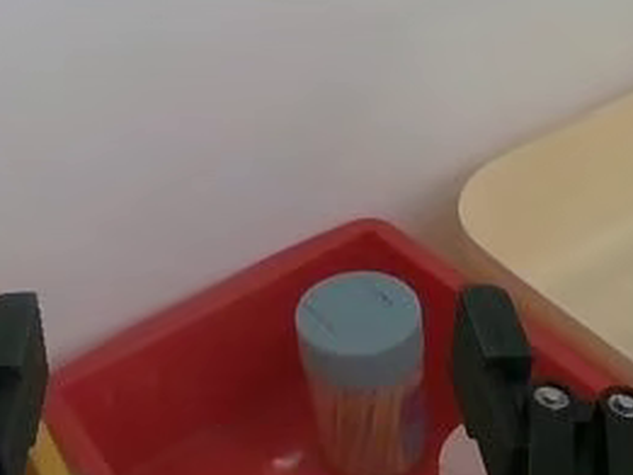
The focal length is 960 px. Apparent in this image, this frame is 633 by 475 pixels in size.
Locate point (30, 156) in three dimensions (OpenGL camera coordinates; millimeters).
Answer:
(-109, 31, -355)

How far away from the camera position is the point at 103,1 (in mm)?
347

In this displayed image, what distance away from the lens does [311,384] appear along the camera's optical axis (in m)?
0.401

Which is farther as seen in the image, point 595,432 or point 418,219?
point 418,219

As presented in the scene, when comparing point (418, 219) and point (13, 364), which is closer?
point (13, 364)

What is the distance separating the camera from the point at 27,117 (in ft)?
1.142

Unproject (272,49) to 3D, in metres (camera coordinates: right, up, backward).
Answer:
(-0.019, 0.079, -0.402)

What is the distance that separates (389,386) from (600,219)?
0.205 metres

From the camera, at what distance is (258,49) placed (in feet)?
1.304

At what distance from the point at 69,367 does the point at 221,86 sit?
0.451 feet

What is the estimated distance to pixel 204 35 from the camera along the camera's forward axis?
1.245ft

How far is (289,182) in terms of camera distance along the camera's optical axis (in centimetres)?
43.7

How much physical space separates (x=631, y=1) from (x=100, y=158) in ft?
0.996

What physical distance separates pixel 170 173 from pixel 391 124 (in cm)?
11.7

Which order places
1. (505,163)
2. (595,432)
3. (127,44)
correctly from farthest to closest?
(505,163) → (127,44) → (595,432)

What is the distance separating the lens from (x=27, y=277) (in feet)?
1.225

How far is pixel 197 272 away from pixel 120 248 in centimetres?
4.5

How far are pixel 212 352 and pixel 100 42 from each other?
0.155 m

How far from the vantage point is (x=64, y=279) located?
1.264 ft

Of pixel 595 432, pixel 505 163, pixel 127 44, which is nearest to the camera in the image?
pixel 595 432

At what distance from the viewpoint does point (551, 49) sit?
0.500 metres

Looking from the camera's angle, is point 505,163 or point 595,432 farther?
point 505,163

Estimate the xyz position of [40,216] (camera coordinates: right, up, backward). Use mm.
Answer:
(-109, 8, -367)
